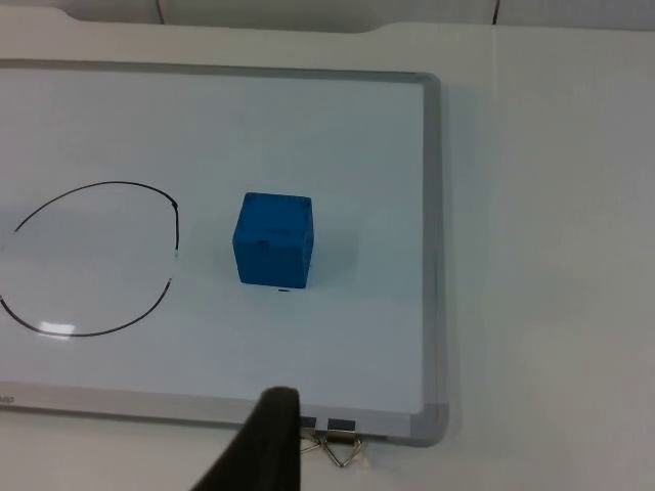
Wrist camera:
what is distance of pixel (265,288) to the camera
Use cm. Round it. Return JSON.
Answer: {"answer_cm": 46}
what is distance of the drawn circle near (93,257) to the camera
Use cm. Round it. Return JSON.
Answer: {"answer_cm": 49}
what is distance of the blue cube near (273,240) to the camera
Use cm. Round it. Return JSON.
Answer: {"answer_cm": 43}
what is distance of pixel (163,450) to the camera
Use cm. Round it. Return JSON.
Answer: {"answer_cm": 39}
